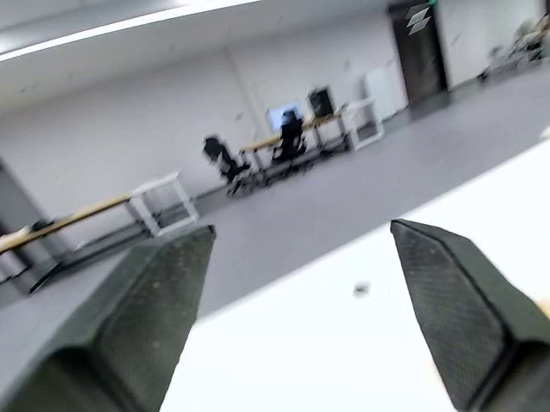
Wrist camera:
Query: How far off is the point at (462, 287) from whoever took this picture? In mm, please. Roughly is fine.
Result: 60
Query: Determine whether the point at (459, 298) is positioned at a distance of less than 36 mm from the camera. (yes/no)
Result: no
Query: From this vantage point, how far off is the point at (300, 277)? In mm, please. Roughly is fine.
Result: 506
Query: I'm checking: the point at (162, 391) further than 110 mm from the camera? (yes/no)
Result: no
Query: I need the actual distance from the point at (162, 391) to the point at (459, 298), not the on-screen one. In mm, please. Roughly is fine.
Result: 76
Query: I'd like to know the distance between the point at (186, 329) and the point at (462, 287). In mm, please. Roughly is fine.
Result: 74
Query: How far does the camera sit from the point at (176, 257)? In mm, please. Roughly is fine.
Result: 74
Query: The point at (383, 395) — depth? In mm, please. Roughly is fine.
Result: 277
